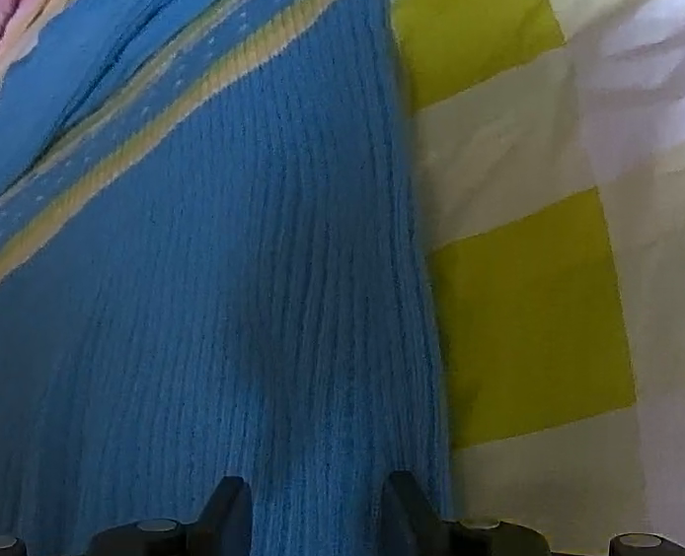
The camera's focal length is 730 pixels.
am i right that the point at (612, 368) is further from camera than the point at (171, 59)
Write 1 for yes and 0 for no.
0
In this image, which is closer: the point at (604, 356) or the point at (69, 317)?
point at (604, 356)
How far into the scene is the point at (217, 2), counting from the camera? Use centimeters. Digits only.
34.8
